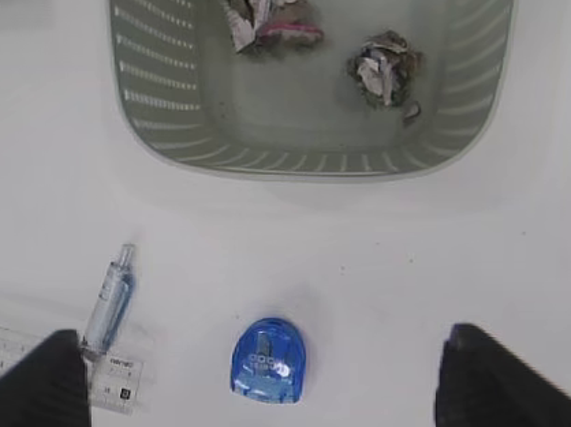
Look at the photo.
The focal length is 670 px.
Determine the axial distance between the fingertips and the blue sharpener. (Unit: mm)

The blue sharpener: 170 millimeters.

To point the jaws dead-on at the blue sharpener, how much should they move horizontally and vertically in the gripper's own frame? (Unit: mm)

8 millimeters to the right and 134 millimeters down, roughly.

